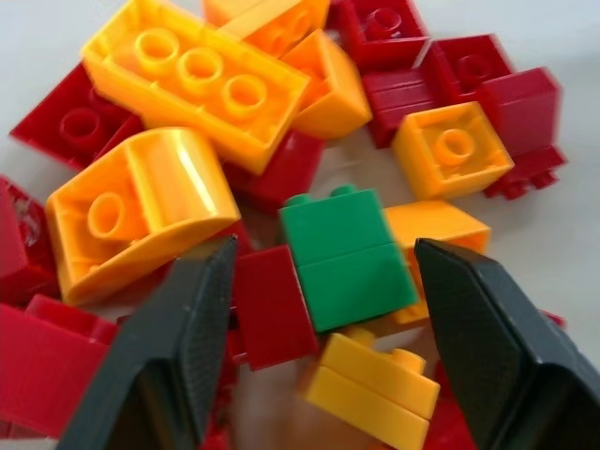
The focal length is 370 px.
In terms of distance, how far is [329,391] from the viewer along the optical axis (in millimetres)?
93

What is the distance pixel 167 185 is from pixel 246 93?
38mm

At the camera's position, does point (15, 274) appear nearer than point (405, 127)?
Yes

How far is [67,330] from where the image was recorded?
8.3cm

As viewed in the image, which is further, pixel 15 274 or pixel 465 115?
pixel 465 115

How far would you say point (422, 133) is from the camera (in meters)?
0.130

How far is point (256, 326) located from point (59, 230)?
2.37 inches

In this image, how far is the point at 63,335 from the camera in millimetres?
82

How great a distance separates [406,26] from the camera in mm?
151

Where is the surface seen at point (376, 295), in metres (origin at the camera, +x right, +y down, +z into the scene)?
(0.021, 0.019, 0.103)

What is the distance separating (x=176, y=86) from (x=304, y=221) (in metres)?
0.054

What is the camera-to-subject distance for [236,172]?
0.391 feet

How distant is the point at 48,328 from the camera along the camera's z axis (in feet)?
0.271

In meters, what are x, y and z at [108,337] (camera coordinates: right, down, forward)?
(-0.045, 0.026, 0.087)

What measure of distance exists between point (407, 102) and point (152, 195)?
3.86 inches

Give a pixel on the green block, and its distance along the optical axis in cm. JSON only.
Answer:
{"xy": [349, 259], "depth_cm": 10.6}

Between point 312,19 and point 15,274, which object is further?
point 312,19

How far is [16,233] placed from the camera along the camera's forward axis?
95 millimetres
